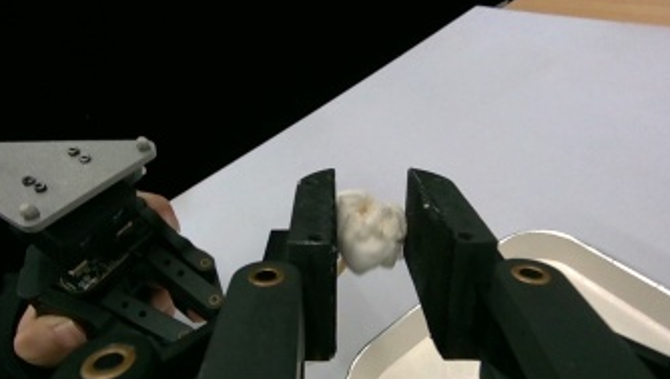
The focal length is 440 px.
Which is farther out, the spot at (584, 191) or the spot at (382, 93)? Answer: spot at (382, 93)
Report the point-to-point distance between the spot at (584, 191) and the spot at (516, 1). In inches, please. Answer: 15.1
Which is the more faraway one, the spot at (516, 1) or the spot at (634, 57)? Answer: spot at (516, 1)
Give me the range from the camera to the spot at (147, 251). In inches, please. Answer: 8.2
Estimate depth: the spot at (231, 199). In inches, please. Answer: 18.3
